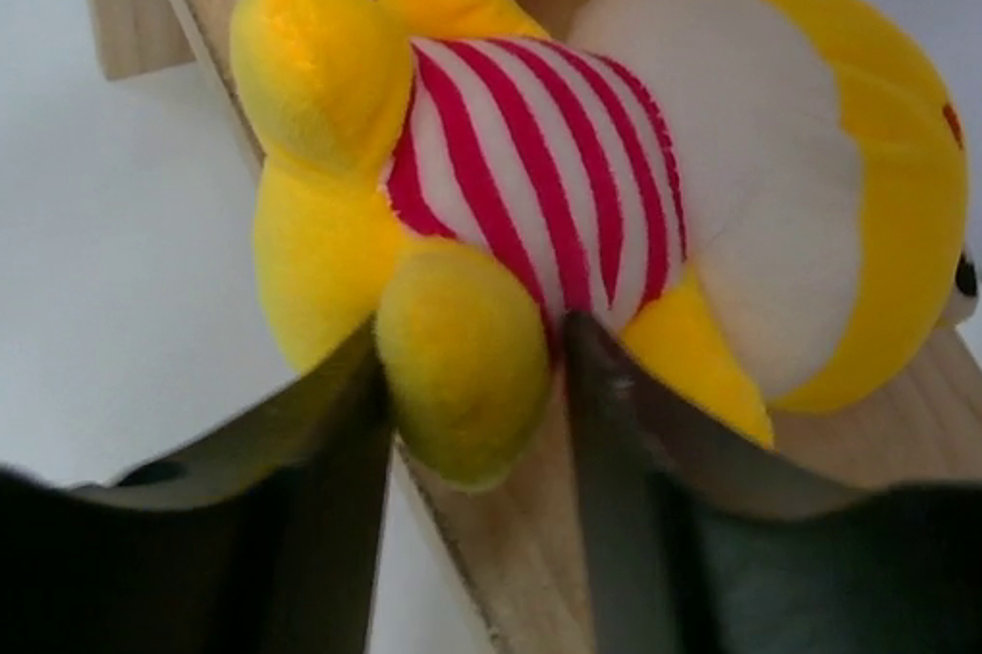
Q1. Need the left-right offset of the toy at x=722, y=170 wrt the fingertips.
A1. right 0.050 m

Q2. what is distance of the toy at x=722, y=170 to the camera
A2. approx. 0.157 m

